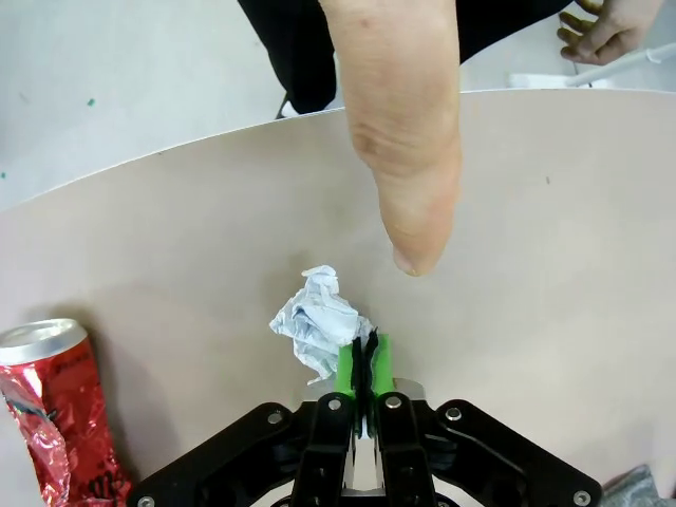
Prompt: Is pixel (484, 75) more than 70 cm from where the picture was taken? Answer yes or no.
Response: Yes.

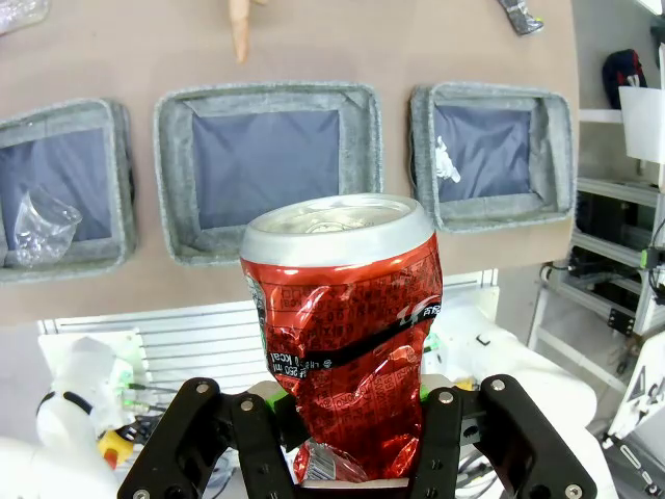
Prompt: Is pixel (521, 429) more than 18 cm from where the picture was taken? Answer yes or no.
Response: No.

